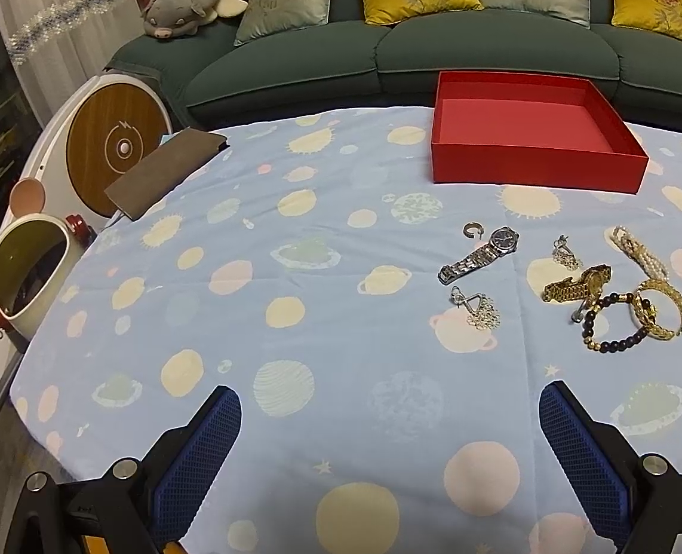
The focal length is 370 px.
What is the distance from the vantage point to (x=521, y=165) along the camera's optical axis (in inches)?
13.08

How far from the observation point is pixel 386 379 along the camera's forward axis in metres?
0.251

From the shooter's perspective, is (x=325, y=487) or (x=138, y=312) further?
(x=138, y=312)

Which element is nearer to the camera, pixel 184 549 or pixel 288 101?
pixel 184 549

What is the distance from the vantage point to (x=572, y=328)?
235 mm

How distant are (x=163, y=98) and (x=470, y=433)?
1.433 meters

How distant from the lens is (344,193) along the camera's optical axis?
0.407 metres

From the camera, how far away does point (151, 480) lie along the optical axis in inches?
2.64

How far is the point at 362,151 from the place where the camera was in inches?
18.12

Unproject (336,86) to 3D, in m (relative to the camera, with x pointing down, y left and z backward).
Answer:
(-0.563, 0.028, -0.998)

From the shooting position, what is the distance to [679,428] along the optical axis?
15.7 cm

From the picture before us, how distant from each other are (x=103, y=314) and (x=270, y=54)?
102.0 cm

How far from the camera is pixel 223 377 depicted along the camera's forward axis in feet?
0.929

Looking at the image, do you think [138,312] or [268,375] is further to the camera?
[138,312]

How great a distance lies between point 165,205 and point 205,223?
0.118 metres

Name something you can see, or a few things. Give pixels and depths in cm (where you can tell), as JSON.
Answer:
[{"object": "blue planet-print cloth", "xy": [331, 303], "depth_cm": 30.7}, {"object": "dark bead bracelet", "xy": [611, 324]}, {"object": "gold watch", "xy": [578, 284], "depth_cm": 25.5}, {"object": "red open box", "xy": [534, 136], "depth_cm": 41.0}, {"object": "pearl strand", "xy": [638, 253]}, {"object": "brown pouch", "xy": [163, 172], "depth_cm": 54.9}]

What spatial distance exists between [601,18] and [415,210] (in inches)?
52.81

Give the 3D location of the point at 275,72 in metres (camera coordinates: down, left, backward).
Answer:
(-0.635, 0.225, -1.024)
